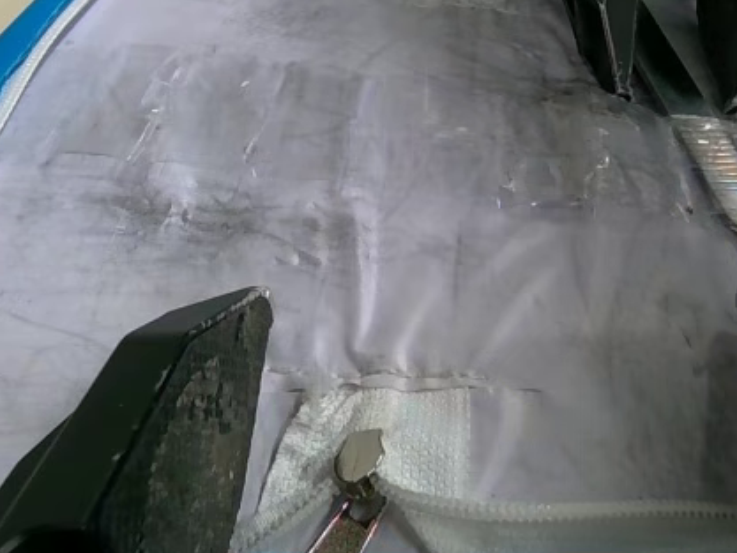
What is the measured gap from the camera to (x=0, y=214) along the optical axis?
12.6 centimetres

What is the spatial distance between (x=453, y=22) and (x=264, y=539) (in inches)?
5.07

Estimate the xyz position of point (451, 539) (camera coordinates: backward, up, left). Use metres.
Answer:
(-0.089, -0.033, -0.011)

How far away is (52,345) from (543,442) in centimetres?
7.4

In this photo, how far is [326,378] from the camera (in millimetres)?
105

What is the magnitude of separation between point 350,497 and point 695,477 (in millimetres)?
46

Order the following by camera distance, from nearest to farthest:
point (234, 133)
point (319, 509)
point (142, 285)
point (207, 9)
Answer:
point (319, 509) < point (142, 285) < point (234, 133) < point (207, 9)

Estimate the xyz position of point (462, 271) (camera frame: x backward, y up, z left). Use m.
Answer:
(-0.117, 0.001, -0.016)

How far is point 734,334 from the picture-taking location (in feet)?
0.345

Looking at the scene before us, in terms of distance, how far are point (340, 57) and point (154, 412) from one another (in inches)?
4.41

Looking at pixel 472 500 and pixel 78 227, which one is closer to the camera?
pixel 472 500

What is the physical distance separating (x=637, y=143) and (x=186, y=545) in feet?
0.360

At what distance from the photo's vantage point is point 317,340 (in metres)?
0.110

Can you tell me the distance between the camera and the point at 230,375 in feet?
0.273

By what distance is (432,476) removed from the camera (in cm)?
9.5

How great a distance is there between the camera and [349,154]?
0.446 feet

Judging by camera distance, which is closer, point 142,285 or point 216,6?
point 142,285

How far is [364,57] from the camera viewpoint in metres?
0.158

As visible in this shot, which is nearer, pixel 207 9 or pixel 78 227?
pixel 78 227

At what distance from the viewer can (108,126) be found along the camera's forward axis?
0.465ft

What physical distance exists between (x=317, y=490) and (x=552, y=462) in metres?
0.032

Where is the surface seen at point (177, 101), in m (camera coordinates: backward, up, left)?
(-0.147, 0.037, 0.039)

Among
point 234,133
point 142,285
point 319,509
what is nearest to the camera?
point 319,509
